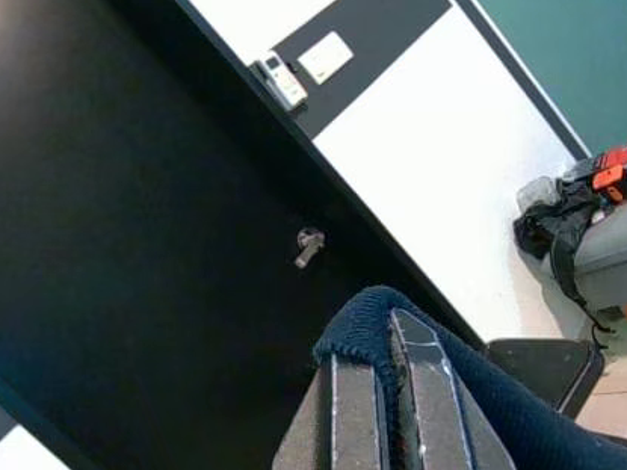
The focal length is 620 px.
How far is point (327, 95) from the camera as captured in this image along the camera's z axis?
1.355 metres

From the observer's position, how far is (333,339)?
0.091m

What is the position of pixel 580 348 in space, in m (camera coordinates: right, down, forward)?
(0.487, 0.206, 1.094)

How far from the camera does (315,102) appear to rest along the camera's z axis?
4.382 ft

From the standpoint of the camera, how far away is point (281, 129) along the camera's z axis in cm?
123.9

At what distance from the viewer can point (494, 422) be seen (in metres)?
0.107

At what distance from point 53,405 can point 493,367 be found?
97.8 cm

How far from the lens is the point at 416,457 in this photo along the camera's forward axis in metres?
0.072

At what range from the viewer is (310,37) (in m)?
1.372

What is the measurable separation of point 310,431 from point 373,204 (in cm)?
127.6

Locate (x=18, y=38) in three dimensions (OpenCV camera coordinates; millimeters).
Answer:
(-524, -350, 1112)

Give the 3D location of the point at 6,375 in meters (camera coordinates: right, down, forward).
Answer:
(-0.466, 0.213, 0.936)

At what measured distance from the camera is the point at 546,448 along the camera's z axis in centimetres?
10.6

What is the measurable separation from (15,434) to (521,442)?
0.955m

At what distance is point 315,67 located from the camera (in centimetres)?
135.8

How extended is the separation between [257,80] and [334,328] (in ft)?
4.004
